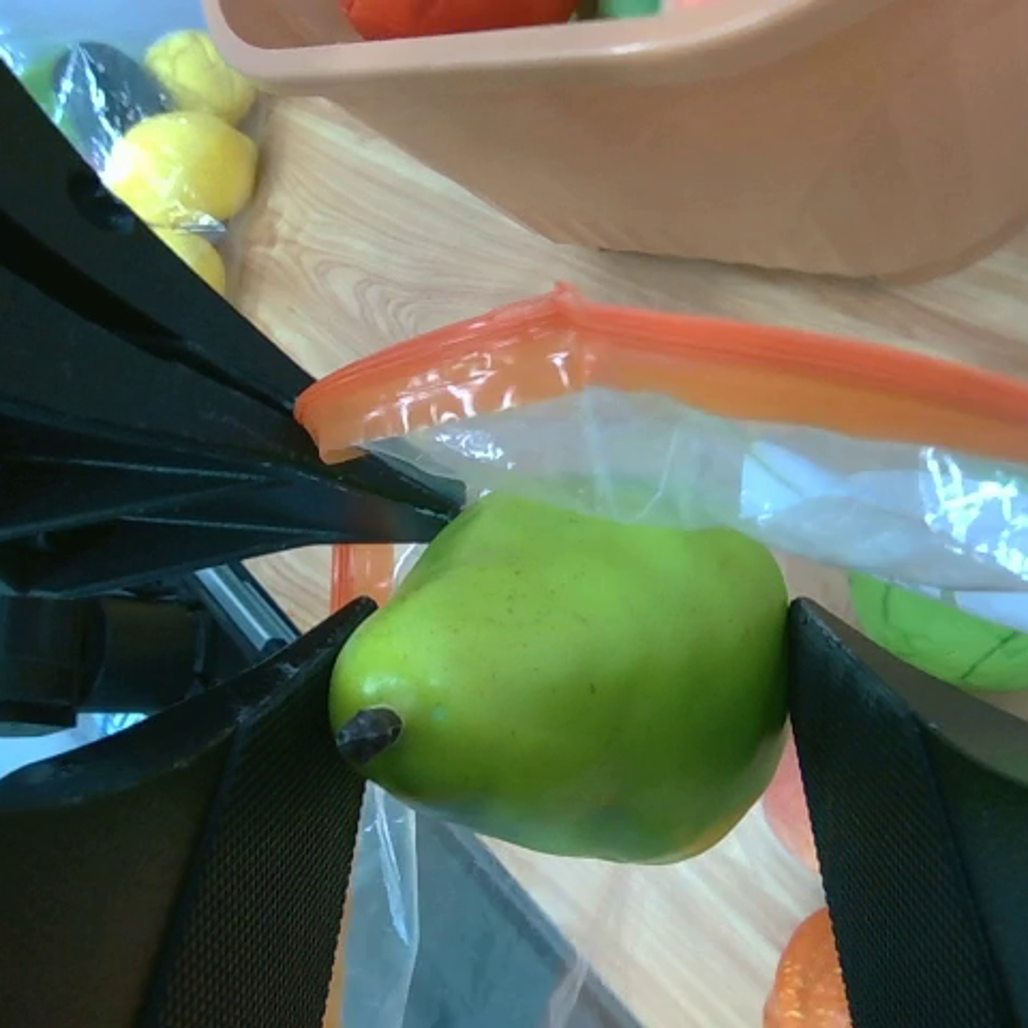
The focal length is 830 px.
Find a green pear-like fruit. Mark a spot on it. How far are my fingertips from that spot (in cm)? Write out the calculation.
Where the fingertips would meet: pixel (586, 624), depth ≈ 14.9 cm
Green pear-like fruit: pixel (566, 686), depth ≈ 10.6 cm
Ahead = object depth - fingertip depth = 10.6 - 14.9 = -4.3 cm
Right of the fingertips ≈ -0.2 cm
Down from the fingertips ≈ 0.2 cm
Total distance = √(ahead² + right² + down²) = √((-4.3)² + (-0.2)² + 0.2²) = 4.3 cm
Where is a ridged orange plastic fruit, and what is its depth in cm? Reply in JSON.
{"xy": [808, 986], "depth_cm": 22.7}
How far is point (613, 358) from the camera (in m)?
0.108
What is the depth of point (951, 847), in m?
0.080
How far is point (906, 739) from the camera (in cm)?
9.1
